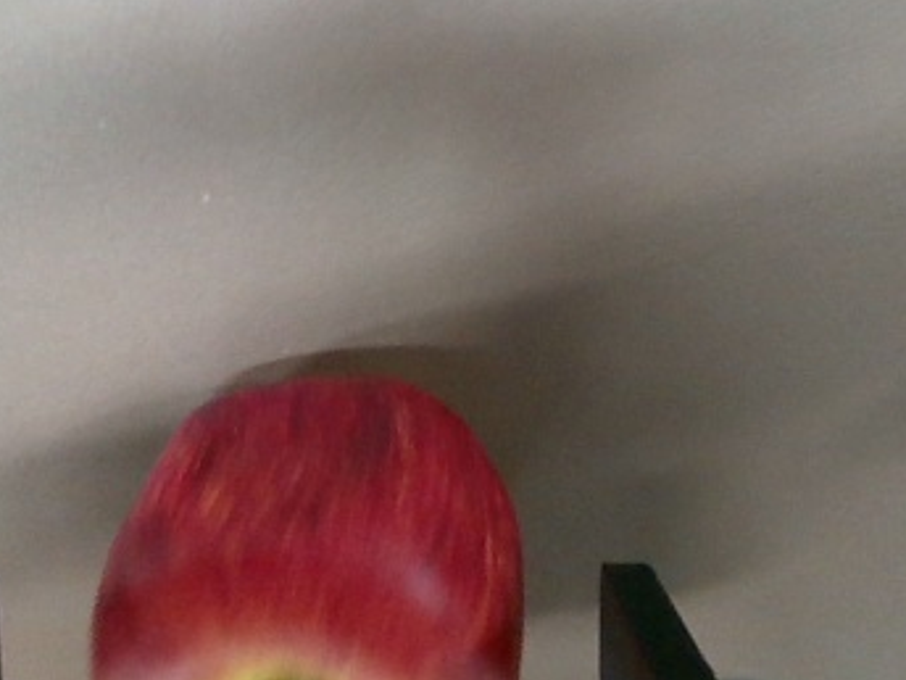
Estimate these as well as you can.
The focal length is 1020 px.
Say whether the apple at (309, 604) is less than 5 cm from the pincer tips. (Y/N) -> Y
